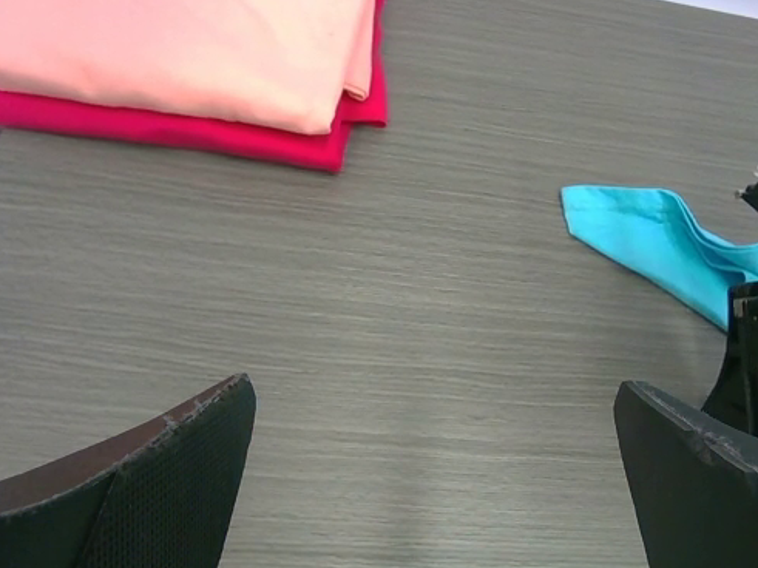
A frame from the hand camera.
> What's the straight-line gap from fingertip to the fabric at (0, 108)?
426mm away.
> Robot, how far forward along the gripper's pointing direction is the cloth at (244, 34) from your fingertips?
Still 337mm.
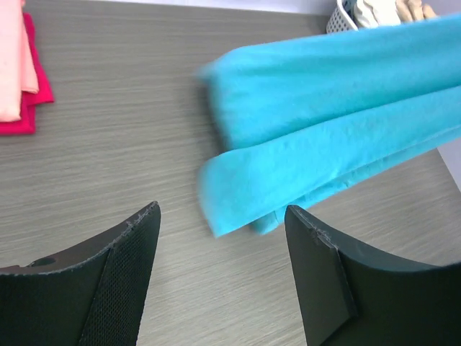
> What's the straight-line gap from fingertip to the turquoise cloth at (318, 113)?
363mm away.
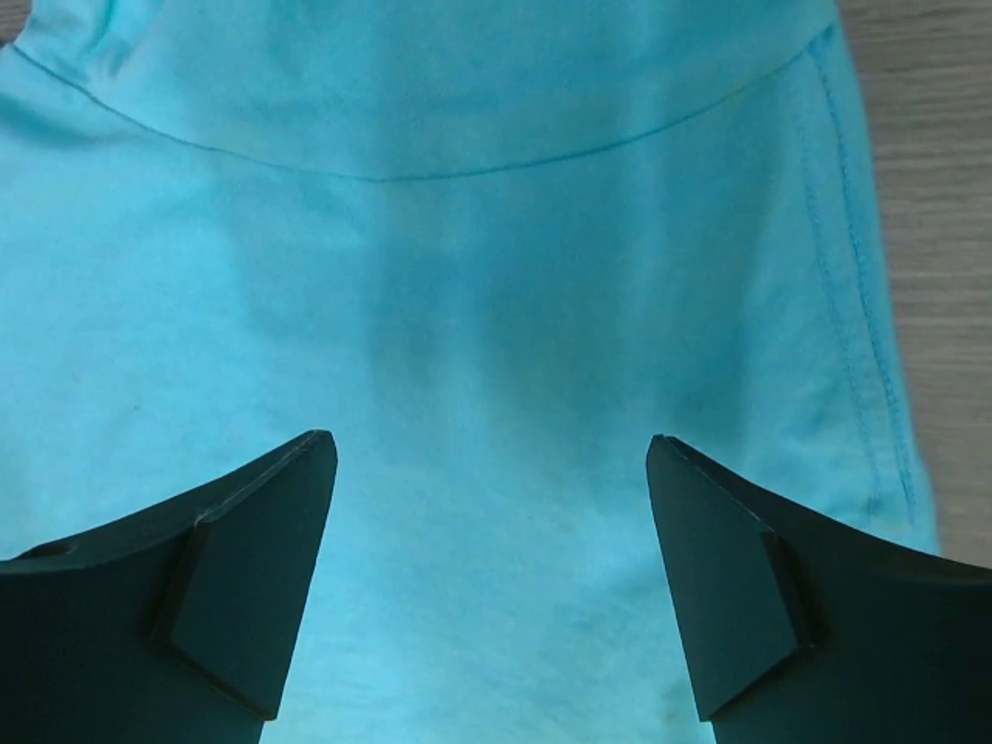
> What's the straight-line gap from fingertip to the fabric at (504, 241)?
54mm away.
